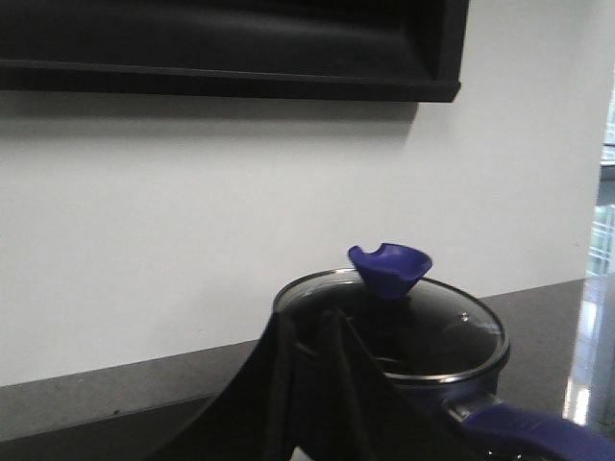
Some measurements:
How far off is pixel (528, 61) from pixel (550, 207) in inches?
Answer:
9.2
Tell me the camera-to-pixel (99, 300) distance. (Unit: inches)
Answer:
20.3
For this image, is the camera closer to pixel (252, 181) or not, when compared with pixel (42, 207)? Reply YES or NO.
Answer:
NO
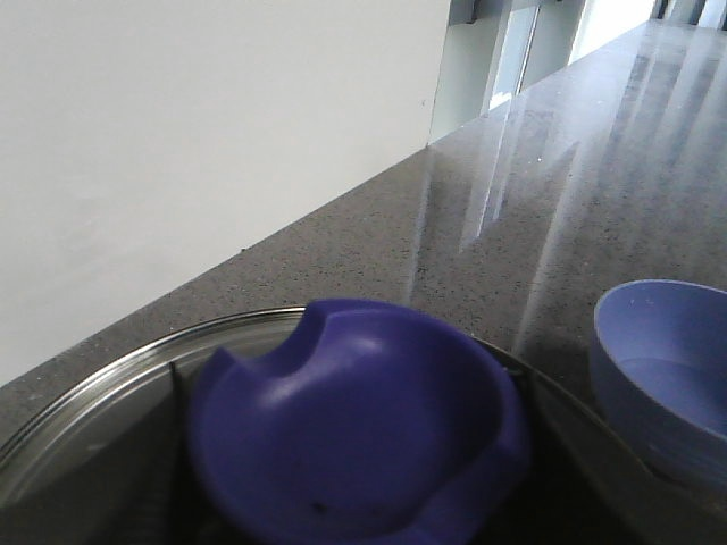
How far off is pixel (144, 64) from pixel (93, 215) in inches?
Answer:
3.8
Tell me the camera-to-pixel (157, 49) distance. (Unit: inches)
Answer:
13.6
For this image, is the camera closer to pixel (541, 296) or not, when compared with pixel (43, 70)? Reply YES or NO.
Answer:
NO
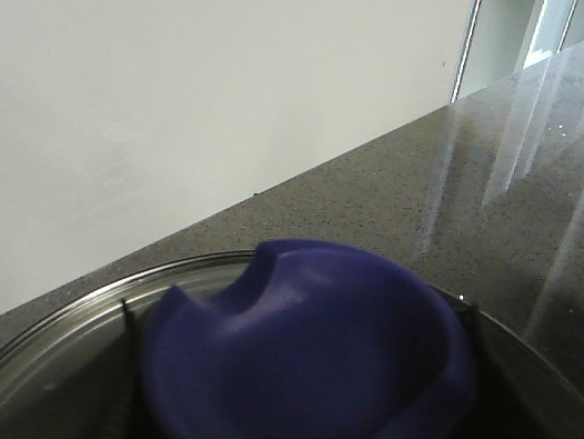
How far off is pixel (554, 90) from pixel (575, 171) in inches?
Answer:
9.8
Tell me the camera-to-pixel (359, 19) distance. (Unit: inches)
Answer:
20.1
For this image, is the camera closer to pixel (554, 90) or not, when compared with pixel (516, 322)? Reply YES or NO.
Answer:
NO
